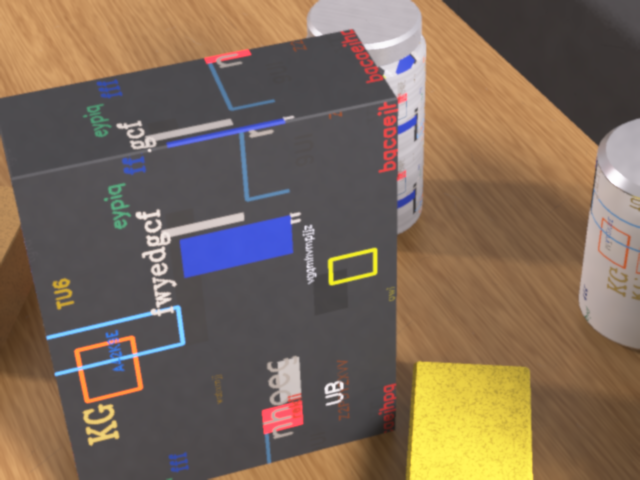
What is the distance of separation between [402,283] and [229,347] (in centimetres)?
18.6

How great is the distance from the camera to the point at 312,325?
638 mm

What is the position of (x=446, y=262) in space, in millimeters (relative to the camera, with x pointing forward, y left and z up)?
(803, -75, -13)

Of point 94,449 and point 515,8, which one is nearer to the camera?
point 94,449

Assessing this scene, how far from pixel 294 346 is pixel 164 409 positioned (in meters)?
0.07

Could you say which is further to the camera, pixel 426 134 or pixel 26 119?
pixel 426 134

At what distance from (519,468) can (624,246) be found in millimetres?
134

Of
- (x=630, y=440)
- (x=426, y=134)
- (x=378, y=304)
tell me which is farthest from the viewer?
(x=426, y=134)

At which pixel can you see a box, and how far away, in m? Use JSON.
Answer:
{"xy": [214, 256], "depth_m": 0.593}

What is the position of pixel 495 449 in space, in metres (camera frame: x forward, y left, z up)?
(0.655, -0.084, -0.101)

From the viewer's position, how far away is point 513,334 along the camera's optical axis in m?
0.76

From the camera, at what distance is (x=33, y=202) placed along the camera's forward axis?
0.55 m

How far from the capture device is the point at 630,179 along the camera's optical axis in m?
0.68

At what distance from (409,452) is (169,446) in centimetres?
11.6

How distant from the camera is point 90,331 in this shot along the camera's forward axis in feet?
1.96

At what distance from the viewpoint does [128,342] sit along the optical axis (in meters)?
0.61

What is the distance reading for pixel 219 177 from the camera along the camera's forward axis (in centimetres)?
56.6

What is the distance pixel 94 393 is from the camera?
2.041ft
